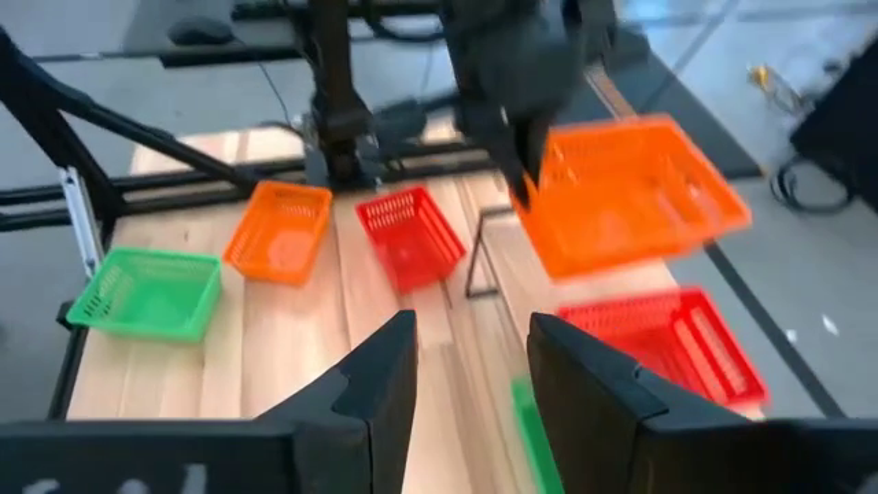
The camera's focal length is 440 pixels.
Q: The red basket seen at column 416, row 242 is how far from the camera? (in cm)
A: 69.2 cm
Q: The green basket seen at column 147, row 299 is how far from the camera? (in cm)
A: 61.3 cm
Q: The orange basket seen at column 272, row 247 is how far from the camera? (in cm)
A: 67.4 cm
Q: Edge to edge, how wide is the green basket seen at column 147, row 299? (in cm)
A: 16.0 cm
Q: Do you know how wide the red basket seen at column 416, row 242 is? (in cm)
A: 11.6 cm
